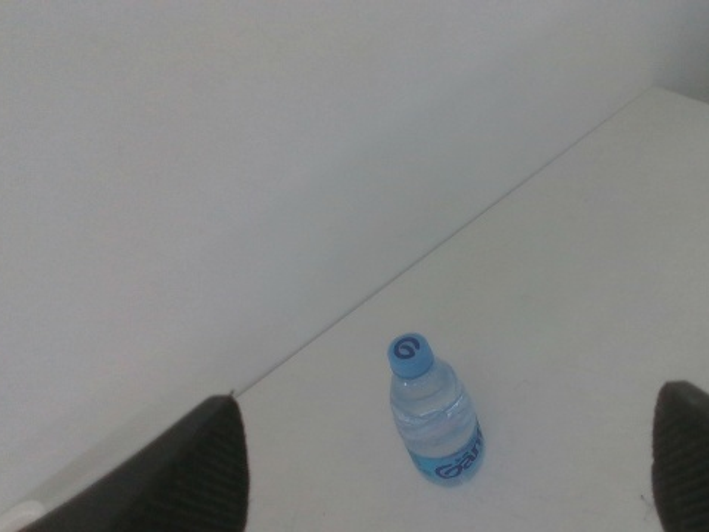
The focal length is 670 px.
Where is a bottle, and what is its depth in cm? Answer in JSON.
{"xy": [433, 408], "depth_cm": 49.9}
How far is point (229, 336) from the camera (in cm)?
66.8
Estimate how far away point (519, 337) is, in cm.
67.7
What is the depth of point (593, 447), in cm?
57.9
